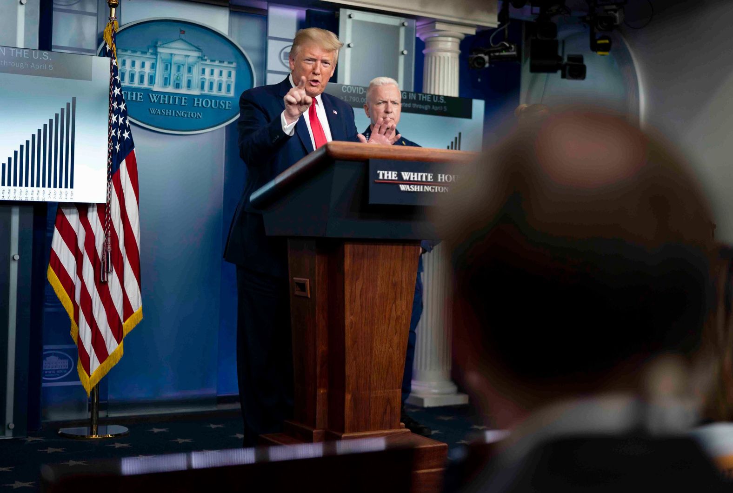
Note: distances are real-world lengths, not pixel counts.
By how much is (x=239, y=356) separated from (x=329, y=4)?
2.67 meters

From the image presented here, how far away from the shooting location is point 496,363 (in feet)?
1.14

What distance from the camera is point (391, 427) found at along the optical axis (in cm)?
174

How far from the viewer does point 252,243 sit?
7.98 ft

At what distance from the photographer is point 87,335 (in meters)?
3.60

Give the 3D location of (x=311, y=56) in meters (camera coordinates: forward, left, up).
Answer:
(2.55, 0.18, 0.62)

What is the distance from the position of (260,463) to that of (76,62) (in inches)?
139

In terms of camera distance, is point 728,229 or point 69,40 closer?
point 728,229

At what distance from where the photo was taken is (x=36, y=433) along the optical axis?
3.73 meters

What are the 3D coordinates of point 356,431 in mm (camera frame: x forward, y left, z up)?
(1684, 22, -399)

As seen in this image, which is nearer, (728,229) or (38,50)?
(728,229)

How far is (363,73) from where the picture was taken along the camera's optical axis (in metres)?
4.61

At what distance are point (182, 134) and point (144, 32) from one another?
0.56m

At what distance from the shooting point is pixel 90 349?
3600 mm

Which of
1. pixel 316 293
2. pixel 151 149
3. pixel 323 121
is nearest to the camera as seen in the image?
pixel 316 293

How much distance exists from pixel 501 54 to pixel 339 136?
298 centimetres

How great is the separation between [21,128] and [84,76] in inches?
14.7

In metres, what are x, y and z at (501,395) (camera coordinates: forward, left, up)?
(0.35, -0.06, -0.07)

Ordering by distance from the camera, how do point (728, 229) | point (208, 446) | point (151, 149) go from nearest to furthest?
point (728, 229), point (208, 446), point (151, 149)

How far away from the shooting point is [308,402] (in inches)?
68.5

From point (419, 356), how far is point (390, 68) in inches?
68.8

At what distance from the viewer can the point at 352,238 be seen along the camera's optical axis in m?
1.64

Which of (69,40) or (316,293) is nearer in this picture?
(316,293)
